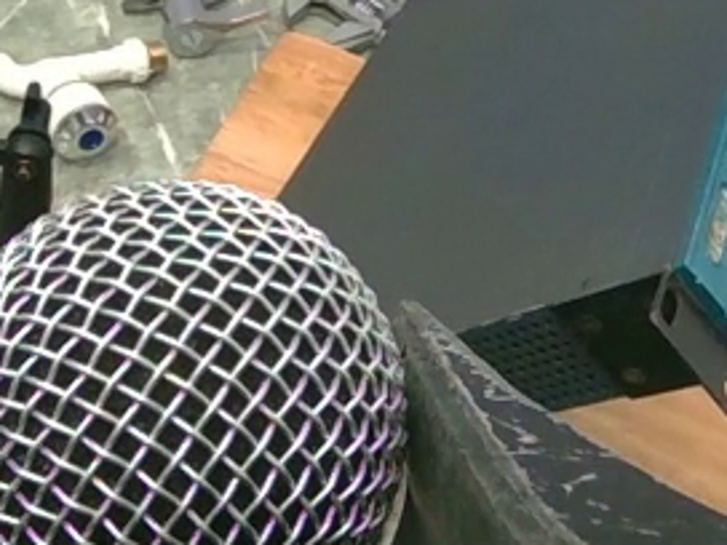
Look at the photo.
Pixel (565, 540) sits 7.7 centimetres from the camera.
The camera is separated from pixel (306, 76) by 72.2 centimetres.
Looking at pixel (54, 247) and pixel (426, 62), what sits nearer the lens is pixel (54, 247).
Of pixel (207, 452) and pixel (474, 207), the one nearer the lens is pixel (207, 452).
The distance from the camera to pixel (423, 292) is 42.5 centimetres.
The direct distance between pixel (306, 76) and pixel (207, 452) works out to 62.9 centimetres.
